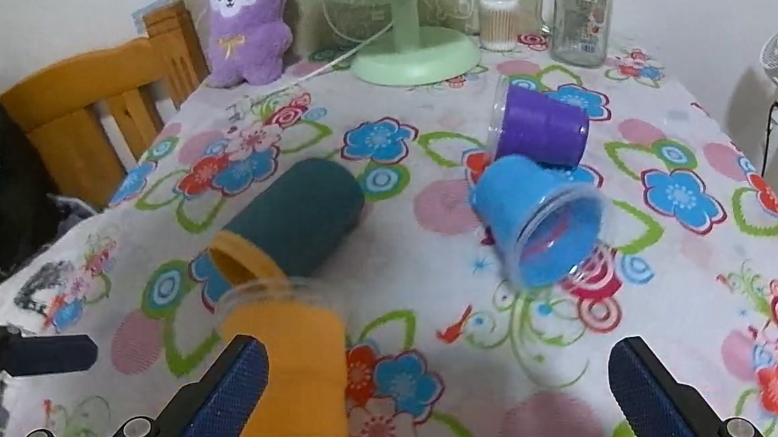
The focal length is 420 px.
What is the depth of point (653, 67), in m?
0.507
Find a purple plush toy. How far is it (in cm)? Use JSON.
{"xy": [248, 30], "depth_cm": 48.0}
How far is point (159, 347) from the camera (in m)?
0.239
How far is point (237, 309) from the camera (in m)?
0.182
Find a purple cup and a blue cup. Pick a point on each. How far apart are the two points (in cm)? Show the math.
Purple cup: pixel (547, 130), depth ≈ 31.2 cm
Blue cup: pixel (517, 191), depth ≈ 24.4 cm
Gap in the image plane ≈ 6.6 cm
Depth gap = 31.2 - 24.4 = 6.8 cm
Distance = √(gap in the image plane² + depth gap²) = √(6.6² + 6.8²) = 9.5 cm
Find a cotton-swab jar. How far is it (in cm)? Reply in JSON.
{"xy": [499, 12], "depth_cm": 50.6}
